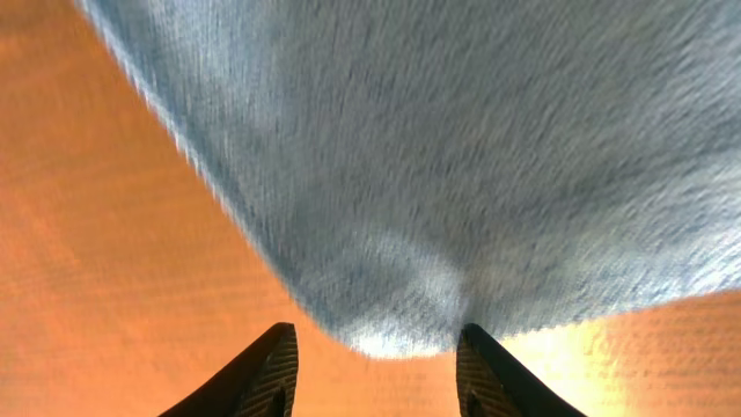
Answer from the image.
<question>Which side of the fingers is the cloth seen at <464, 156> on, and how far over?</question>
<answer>1.9 centimetres right</answer>
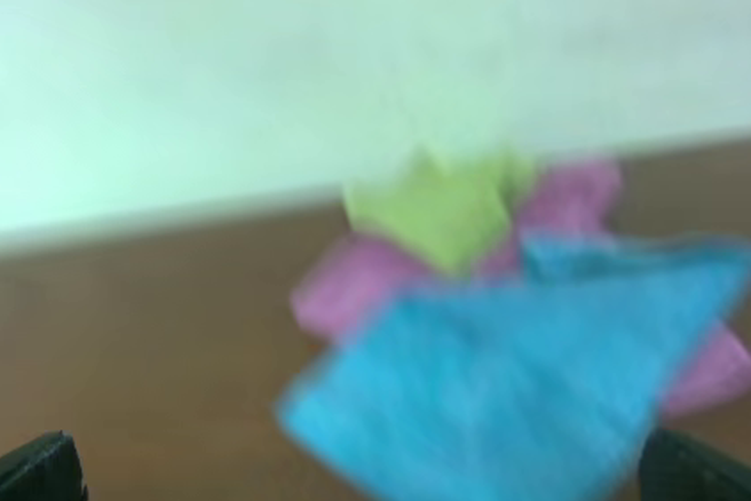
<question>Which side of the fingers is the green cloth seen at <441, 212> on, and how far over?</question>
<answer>7.1 centimetres right</answer>
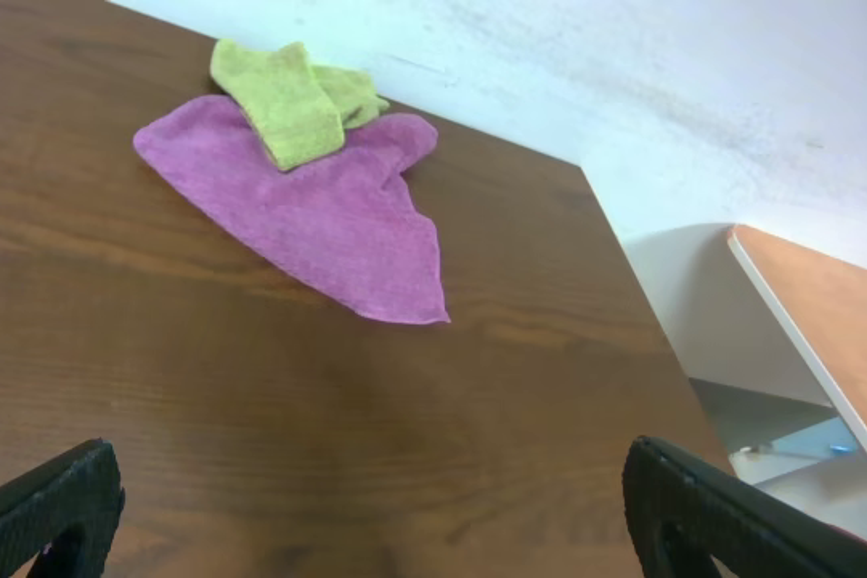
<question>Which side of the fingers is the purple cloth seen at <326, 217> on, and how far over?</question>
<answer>3.6 centimetres left</answer>
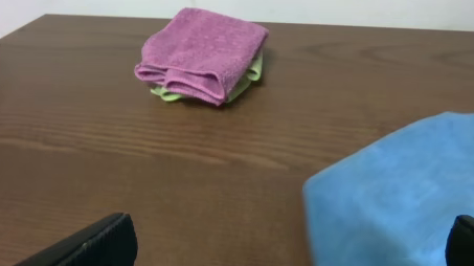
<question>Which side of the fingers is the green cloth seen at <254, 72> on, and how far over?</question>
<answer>4.2 centimetres left</answer>
